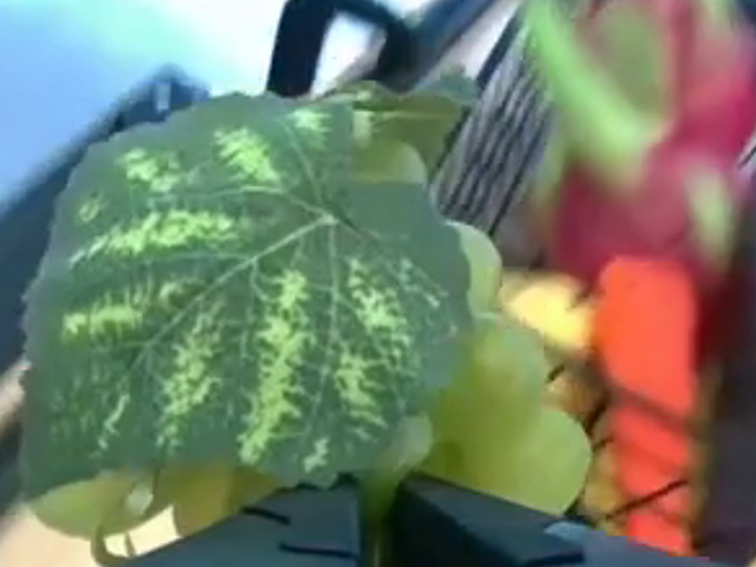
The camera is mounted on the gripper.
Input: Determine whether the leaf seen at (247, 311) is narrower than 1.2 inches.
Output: No.
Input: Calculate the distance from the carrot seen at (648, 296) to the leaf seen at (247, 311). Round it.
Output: 9 inches.
